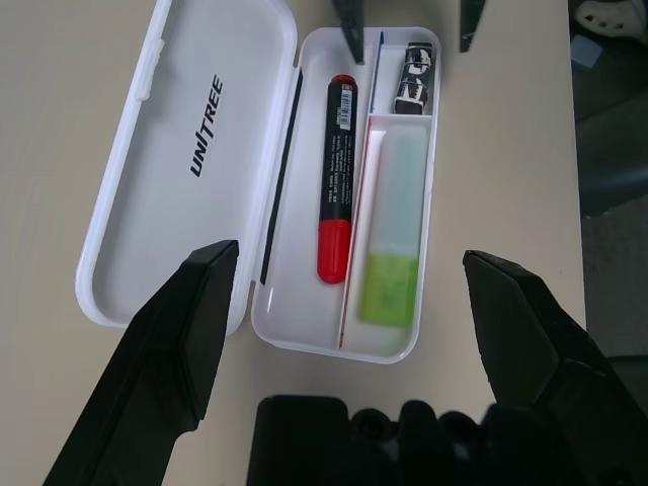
<question>The red marker at <334, 238> — real length, in m? A rough figure will do. Answer in JSON.</question>
<answer>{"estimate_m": 0.13}</answer>
<question>Before the grasp: does the red marker at <334, 238> fit within a 0.03m grip aperture? Answer in JSON.</question>
<answer>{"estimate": true}</answer>
